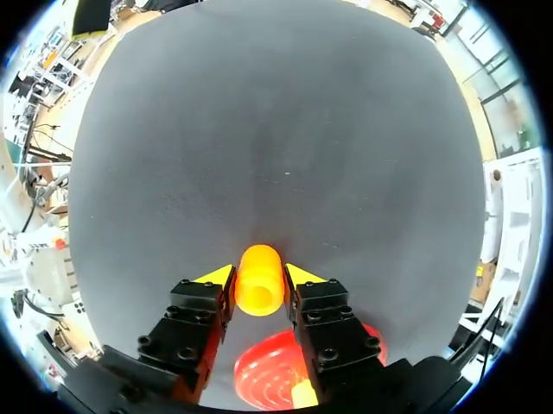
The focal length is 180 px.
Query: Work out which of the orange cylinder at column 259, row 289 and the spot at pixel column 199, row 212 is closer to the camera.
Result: the orange cylinder at column 259, row 289
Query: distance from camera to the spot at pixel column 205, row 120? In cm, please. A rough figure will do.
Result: about 14 cm
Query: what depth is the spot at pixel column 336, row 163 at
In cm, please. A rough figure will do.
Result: about 13 cm
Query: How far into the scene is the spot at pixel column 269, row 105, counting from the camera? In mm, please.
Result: about 137 mm
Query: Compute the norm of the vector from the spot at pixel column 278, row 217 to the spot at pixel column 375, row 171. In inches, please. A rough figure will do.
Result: about 3 in
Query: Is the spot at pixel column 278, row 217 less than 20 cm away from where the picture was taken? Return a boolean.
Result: true
